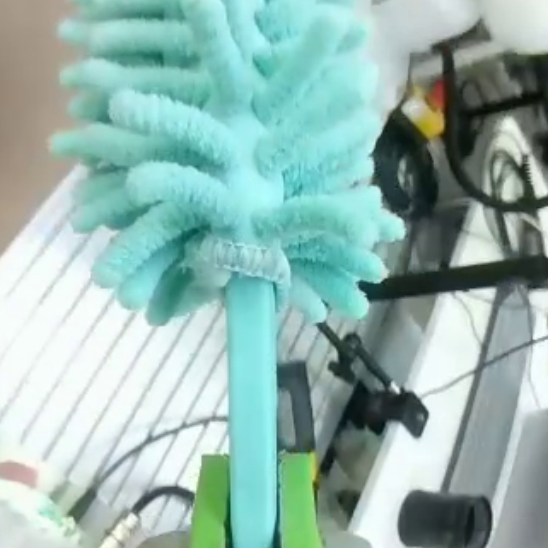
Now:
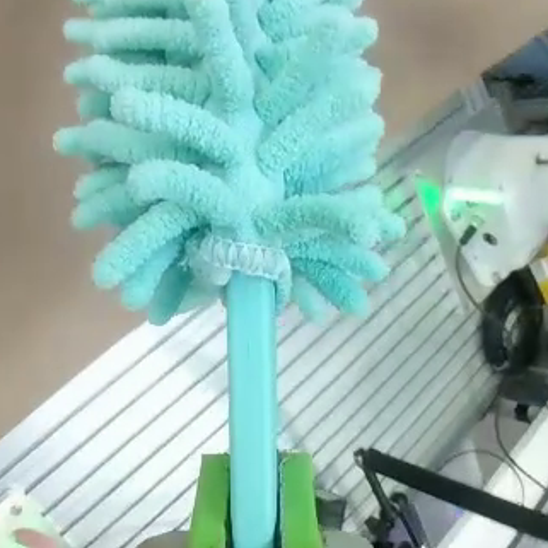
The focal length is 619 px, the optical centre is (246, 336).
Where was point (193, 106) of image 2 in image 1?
moved
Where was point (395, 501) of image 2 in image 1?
[350, 341]
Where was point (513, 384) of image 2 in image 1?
[424, 226]
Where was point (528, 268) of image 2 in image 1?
[401, 111]
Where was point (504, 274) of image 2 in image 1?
[380, 120]
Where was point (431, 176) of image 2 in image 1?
hidden
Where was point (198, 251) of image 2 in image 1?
moved
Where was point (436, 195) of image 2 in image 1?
hidden
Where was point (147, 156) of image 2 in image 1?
moved
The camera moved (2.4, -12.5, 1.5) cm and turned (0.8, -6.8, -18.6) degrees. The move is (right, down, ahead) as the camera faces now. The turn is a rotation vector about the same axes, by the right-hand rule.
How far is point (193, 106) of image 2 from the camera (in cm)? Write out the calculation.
Same point in image 1: it moved, so can't triangulate
Estimated depth ~ 10.8 cm
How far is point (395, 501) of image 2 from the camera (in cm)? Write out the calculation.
Same point in image 1: (350, 341)
Lens distortion: too large to triangulate
Estimated depth ~ 70.1 cm
